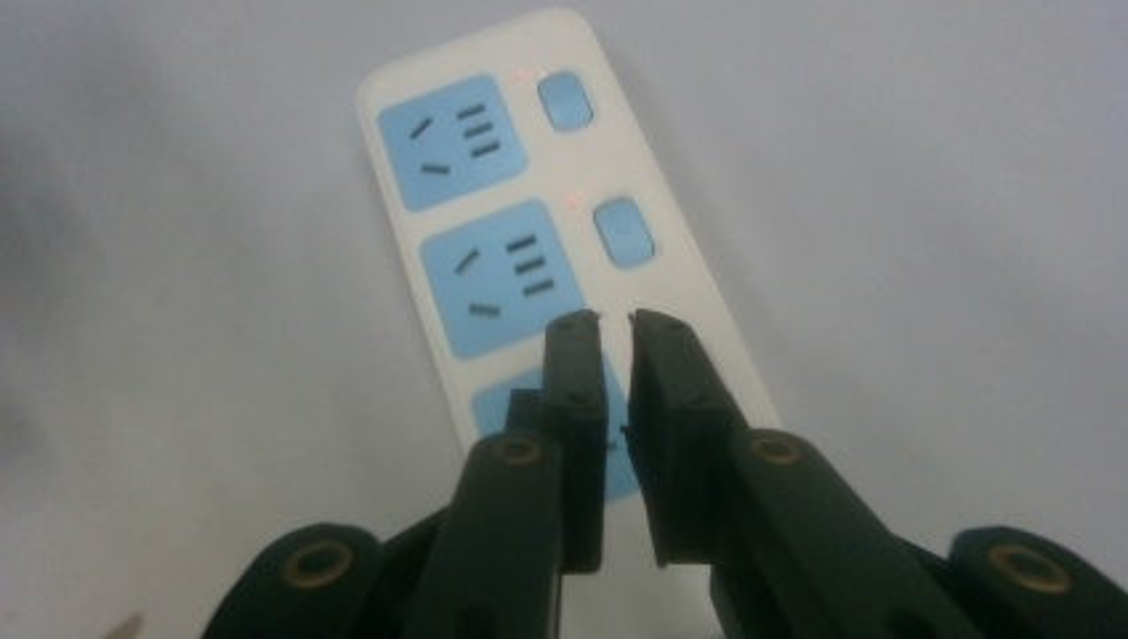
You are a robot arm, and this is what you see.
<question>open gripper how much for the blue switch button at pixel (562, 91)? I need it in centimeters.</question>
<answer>1.2 cm</answer>
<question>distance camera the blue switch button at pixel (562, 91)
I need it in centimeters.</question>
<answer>16.0 cm</answer>
